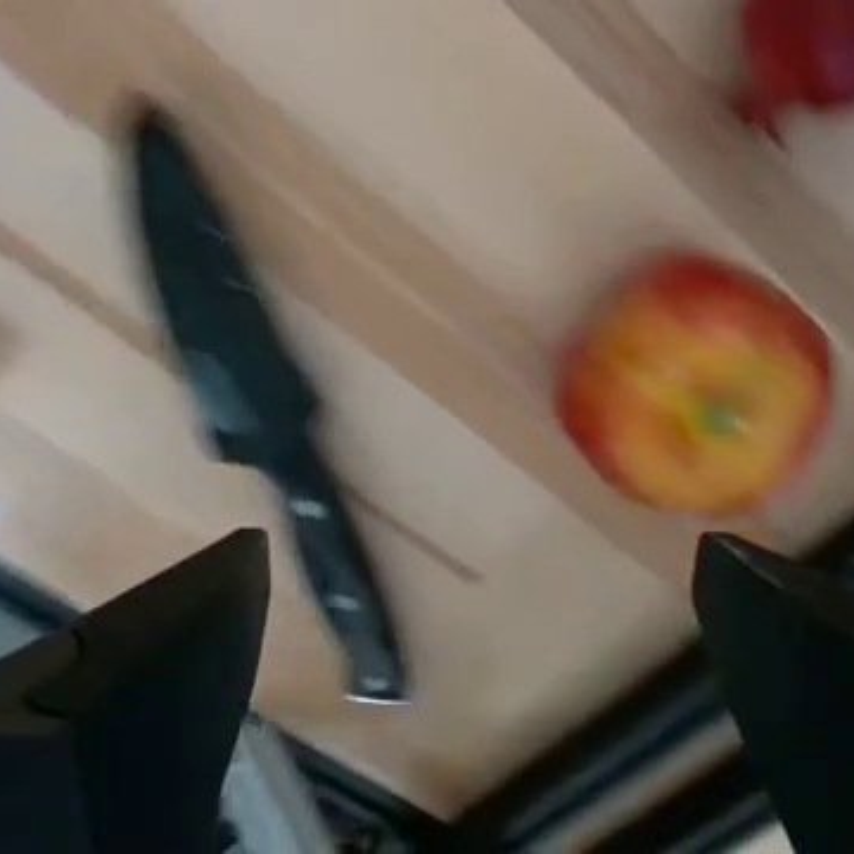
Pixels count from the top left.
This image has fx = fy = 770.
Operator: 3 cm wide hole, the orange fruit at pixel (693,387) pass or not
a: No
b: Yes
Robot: a
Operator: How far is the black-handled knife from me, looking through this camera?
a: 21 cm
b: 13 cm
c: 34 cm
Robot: a
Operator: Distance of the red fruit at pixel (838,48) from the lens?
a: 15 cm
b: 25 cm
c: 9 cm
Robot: a
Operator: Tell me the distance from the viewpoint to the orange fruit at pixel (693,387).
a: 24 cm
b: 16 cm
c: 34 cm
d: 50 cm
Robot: b
